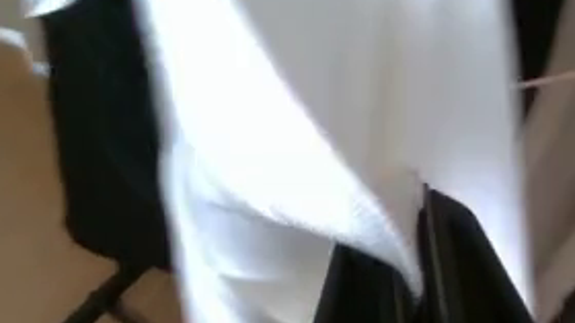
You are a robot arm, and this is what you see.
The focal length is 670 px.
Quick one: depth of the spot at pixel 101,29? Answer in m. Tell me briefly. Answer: Roughly 0.538 m from the viewpoint.
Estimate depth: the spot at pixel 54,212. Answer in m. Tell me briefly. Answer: Somewhere near 1.590 m.
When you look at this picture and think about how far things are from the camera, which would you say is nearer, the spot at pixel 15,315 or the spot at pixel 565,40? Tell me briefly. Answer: The spot at pixel 565,40, by the look of it.
